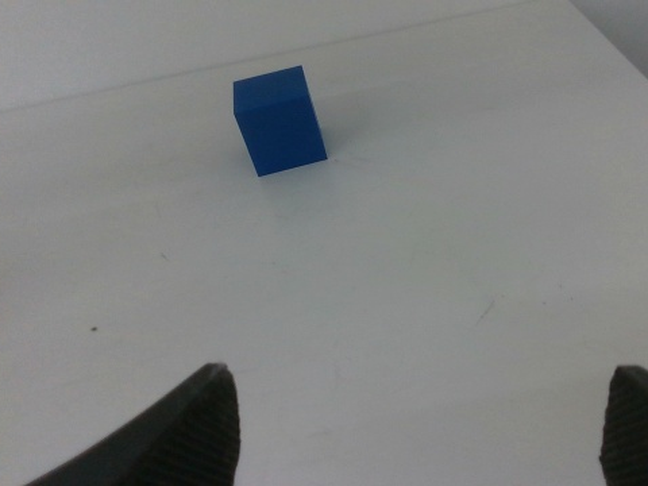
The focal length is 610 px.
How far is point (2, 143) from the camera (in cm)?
56.1
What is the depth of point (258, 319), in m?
0.32
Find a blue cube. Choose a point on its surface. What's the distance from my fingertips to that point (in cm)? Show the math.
Where the fingertips would meet: at (418, 410), depth ≈ 11.9 cm
Blue cube: at (274, 112), depth ≈ 40.8 cm
Ahead = object depth - fingertip depth = 40.8 - 11.9 = 28.9 cm
Right of the fingertips ≈ -7.8 cm
Down from the fingertips ≈ -12.1 cm
Total distance = sqrt(ahead^2 + right^2 + down^2) = sqrt(28.9^2 + (-7.8)^2 + (-12.1)^2) = 32.3 cm
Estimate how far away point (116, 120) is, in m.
0.56
